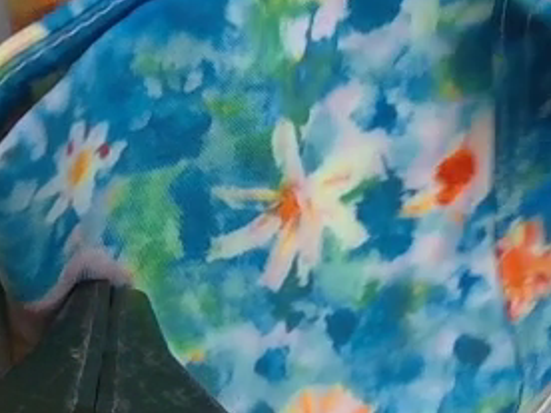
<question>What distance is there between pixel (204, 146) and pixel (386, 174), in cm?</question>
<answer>5 cm</answer>
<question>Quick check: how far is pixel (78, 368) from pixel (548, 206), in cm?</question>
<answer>14 cm</answer>
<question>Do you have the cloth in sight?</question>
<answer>yes</answer>
